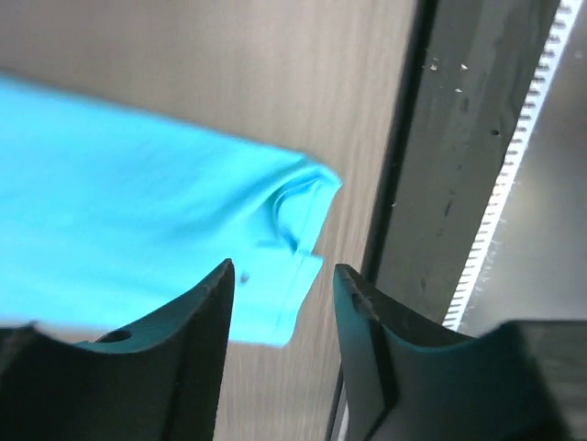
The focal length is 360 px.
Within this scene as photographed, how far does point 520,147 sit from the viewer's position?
340 millimetres

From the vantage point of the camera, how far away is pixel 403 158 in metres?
0.321

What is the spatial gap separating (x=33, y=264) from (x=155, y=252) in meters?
0.096

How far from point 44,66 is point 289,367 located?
364 millimetres

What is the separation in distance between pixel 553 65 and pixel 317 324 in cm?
32.9

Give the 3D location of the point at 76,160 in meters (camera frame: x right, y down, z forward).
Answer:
(-0.160, -0.046, 0.263)

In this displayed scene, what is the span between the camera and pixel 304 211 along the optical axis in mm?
324

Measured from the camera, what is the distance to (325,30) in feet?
0.852

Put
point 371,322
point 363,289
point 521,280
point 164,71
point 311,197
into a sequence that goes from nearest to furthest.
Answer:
point 371,322 → point 363,289 → point 164,71 → point 311,197 → point 521,280

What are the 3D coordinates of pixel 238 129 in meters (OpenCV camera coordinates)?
(-0.044, -0.072, 0.278)

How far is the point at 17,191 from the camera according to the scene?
0.264 metres

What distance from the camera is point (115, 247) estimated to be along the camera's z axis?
0.301 metres

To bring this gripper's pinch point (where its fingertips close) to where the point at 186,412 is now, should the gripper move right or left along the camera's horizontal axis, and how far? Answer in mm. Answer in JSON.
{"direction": "left", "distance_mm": 20}

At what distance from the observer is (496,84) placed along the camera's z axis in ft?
0.999

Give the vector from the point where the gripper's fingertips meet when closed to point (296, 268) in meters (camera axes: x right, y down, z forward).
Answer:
(0.006, 0.027, 0.202)

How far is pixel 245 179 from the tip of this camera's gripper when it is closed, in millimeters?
162

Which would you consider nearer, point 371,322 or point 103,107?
point 371,322

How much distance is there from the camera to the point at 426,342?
0.065m

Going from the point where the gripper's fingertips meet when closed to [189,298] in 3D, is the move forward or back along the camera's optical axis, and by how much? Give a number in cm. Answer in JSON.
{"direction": "back", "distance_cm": 4.8}

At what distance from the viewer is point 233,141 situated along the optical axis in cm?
28.2

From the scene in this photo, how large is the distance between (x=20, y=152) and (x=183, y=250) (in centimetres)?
13.8

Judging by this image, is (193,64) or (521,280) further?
(521,280)

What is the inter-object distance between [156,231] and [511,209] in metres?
0.352

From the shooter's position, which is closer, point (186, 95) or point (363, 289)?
point (363, 289)

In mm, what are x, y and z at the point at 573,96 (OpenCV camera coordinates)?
(257, -116, 327)

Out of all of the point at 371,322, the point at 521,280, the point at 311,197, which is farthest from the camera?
the point at 521,280

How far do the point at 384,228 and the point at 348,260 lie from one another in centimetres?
4.8
